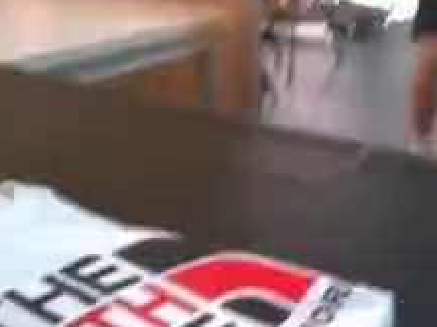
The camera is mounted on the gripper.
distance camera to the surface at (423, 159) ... 62.9 cm
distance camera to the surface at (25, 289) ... 36.0 cm
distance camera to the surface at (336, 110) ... 363.8 cm
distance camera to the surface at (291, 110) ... 360.9 cm
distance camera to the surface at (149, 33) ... 116.9 cm
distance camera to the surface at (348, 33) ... 568.5 cm
